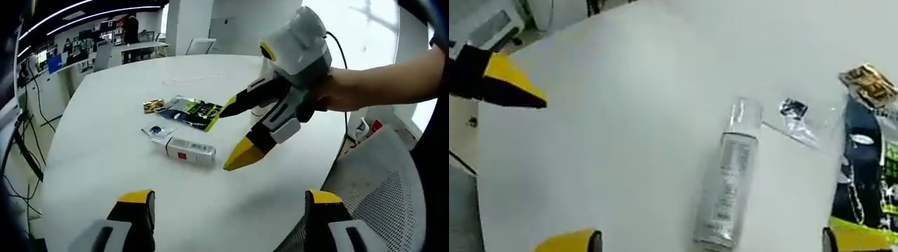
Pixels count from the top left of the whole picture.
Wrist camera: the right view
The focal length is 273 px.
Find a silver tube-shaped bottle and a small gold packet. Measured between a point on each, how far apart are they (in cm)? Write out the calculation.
Silver tube-shaped bottle: pixel (728, 188), depth: about 17.0 cm
Small gold packet: pixel (869, 82), depth: about 28.3 cm
Difference in the image plane: about 19.4 cm
Depth difference = 28.3 - 17.0 = 11.3 cm
Total distance = sqrt(difference in the image plane^2 + depth difference^2) = sqrt(19.4^2 + 11.3^2) = 22.5 cm
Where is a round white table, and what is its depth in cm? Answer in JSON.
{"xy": [664, 47], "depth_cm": 33.3}
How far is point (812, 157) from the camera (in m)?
0.220
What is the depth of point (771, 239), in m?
0.173
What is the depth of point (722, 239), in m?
0.147
